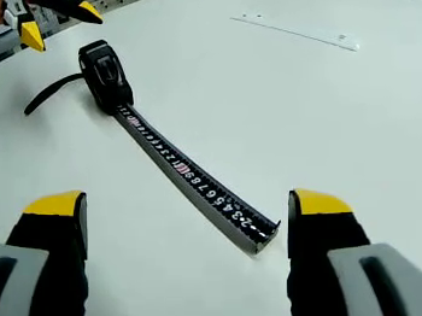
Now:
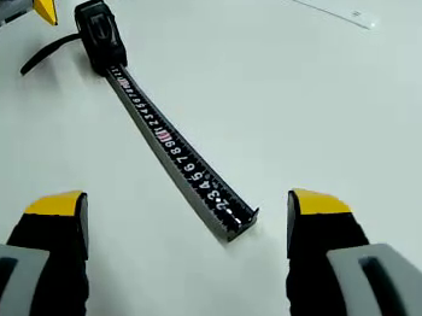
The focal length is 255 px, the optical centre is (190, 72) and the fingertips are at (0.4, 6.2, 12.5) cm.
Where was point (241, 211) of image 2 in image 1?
[264, 226]
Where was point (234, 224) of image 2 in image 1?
[260, 238]
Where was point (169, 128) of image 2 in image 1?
[186, 161]
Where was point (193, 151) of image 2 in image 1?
[212, 179]
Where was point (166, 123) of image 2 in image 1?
[183, 156]
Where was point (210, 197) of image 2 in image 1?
[234, 217]
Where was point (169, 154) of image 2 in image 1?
[191, 185]
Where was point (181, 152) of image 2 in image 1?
[201, 181]
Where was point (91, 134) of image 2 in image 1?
[108, 171]
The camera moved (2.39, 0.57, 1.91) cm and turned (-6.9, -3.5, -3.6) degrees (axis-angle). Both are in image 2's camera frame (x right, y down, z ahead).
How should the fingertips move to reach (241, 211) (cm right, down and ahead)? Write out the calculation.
Same point in image 1: (264, 226)
Lens distortion: too large to triangulate
Depth by eye ≈ 14.2 cm
Right of the camera ≈ 3.2 cm
Down from the camera ≈ 8.8 cm
Offset = (right, down, depth) - fingertips = (3.2, 8.8, 14.2) - (0.4, 6.2, 12.5) = (2.8, 2.6, 1.7) cm
Between the fingers? no
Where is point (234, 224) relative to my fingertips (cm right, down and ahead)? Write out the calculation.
Same point in image 1: (260, 238)
Lens distortion: too large to triangulate
Depth by eye ≈ 13.5 cm
Right of the camera ≈ 2.7 cm
Down from the camera ≈ 9.3 cm
Offset = (right, down, depth) - fingertips = (2.7, 9.3, 13.5) - (0.4, 6.2, 12.5) = (2.3, 3.1, 1.0) cm
Between the fingers? no
